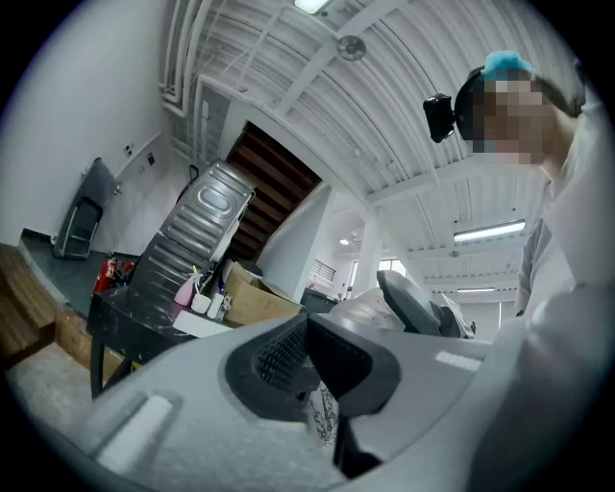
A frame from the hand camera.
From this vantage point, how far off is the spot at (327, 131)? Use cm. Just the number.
145

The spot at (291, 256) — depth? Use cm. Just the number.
184

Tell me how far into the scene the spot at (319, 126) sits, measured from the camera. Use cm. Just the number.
142

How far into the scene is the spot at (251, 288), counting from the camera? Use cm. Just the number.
93

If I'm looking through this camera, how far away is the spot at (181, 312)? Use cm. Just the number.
55

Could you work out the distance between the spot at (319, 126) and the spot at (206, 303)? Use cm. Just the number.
200

